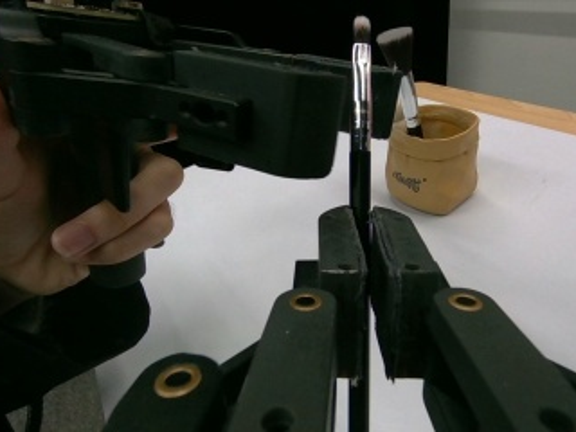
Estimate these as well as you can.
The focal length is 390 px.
Should a planner that only sees the left half of the picture be able to grasp the tan cup? No.
If a marble started at the tan cup and rolled straight toward the right edge of the photo, would it cross the photo's centre line? No.
